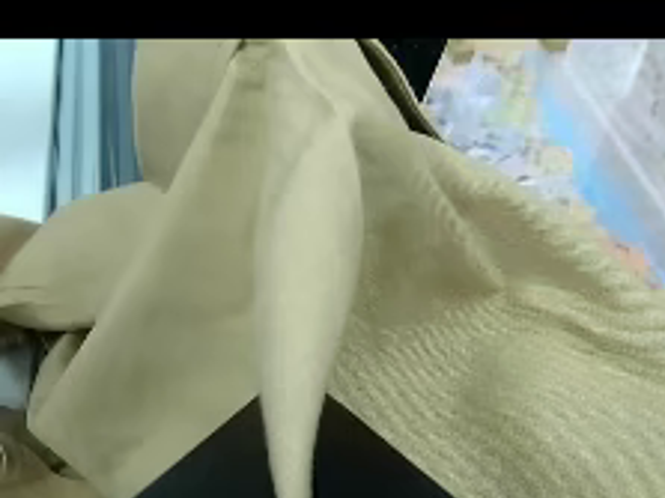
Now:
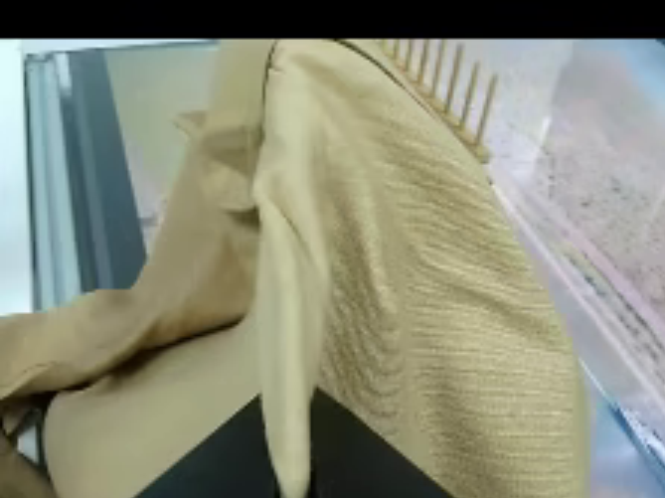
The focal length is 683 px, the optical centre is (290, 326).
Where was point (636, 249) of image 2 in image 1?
out of view
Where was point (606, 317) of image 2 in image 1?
out of view
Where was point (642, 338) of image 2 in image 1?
out of view
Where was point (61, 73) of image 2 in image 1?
out of view
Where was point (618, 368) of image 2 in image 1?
out of view
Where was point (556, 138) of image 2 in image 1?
out of view
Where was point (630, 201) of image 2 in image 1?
out of view
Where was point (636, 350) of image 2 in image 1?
out of view
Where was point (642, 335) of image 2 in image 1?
out of view
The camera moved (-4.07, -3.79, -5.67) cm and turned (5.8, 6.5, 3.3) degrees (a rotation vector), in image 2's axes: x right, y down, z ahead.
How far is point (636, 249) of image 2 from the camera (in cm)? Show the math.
Match in image 1: out of view, so can't triangulate
Depth by eye ≈ 71.8 cm
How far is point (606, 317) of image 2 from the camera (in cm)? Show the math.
Match in image 1: out of view, so can't triangulate
Depth by eye ≈ 63.8 cm
